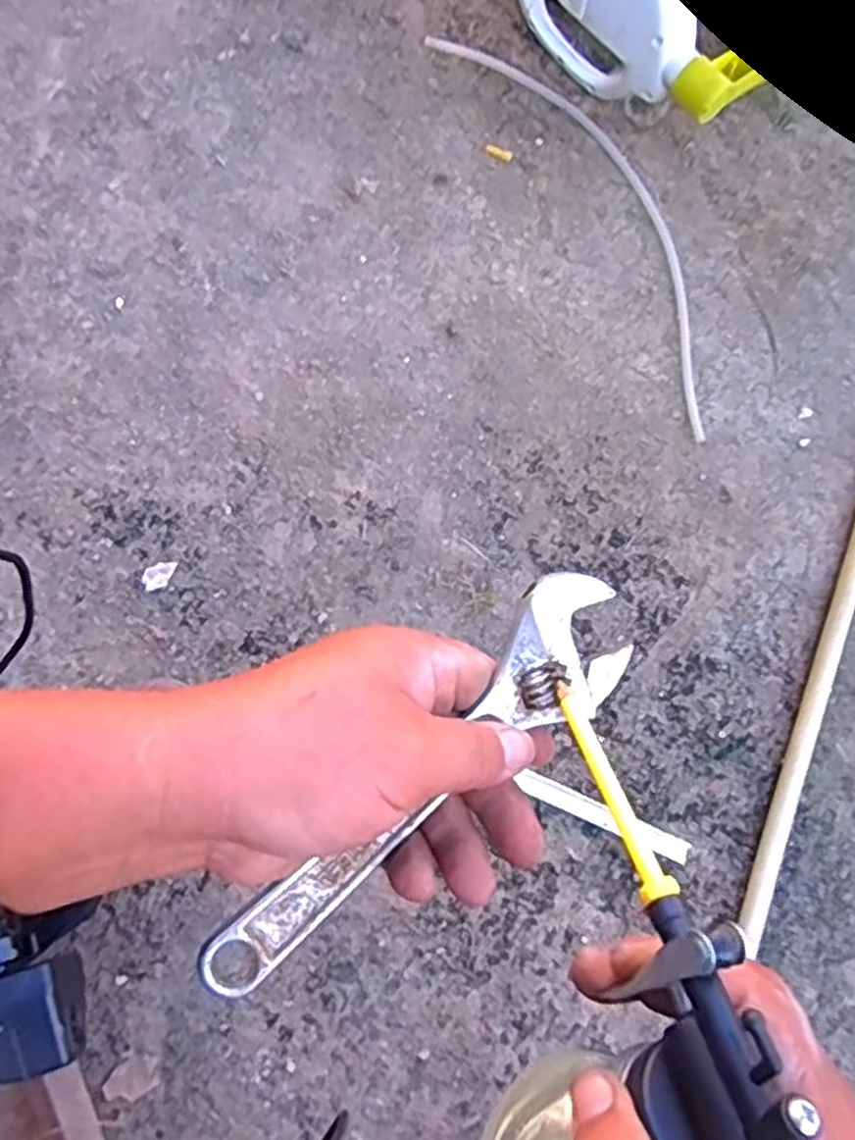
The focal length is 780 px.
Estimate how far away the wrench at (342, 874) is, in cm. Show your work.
Edges: (610, 586), (231, 998)
Physical size parallel to the image plane ≈ 20.2 cm
Apparent size = √((610 − 231)² + (998 − 586)²) = 560 px
Depth = focal length × physical size ÷ apparent size = 780 × 20.2 ÷ 560 = 28.1 cm
